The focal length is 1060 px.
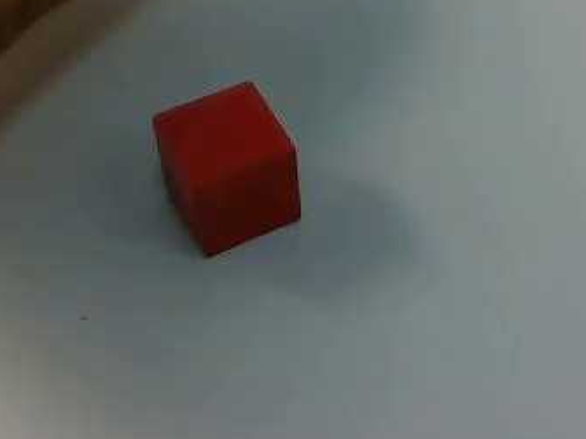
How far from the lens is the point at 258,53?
58.3 cm

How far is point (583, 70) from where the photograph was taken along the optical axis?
1.855ft

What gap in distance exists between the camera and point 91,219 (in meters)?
0.511

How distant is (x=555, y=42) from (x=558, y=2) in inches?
1.39

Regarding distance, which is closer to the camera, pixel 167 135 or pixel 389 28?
pixel 167 135

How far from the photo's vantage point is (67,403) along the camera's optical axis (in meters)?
0.449

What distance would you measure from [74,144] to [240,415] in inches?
7.07

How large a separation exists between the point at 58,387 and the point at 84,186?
4.40 inches

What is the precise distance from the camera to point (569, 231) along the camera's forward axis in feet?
1.626

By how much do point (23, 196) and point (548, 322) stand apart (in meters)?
0.254

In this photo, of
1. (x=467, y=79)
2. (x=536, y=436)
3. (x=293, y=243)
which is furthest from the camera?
(x=467, y=79)

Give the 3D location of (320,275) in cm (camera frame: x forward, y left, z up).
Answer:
(48.4, -1.3, -2.5)

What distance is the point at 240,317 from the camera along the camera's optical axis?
1.548 ft

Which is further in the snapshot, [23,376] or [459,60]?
[459,60]

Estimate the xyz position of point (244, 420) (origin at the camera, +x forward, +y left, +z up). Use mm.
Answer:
(439, 20, -82)

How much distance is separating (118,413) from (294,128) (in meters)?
0.177

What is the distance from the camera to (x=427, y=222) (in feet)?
1.647

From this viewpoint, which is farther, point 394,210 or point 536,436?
point 394,210

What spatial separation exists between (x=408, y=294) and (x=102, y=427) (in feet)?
0.466

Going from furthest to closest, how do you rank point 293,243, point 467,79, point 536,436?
point 467,79
point 293,243
point 536,436

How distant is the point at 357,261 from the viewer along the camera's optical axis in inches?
19.27

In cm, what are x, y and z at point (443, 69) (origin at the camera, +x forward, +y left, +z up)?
(57.0, -8.1, 8.2)

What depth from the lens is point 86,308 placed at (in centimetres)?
47.9
